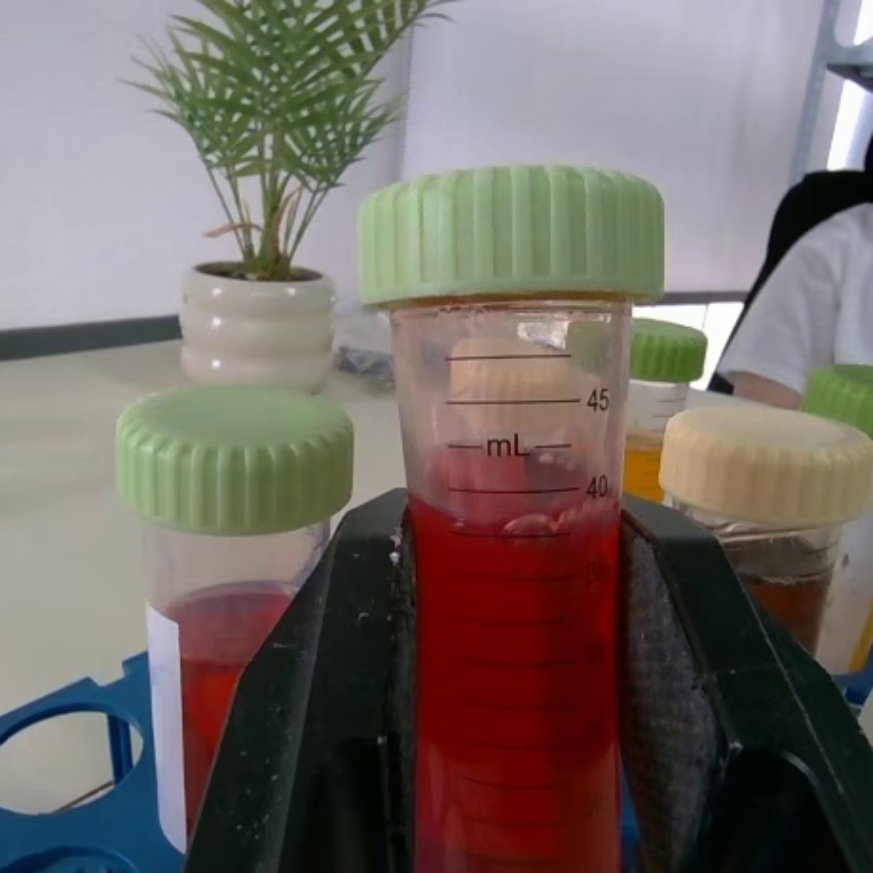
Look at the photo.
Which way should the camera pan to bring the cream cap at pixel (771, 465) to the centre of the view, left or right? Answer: Right.
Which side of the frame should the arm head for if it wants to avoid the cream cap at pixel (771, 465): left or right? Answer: Left.
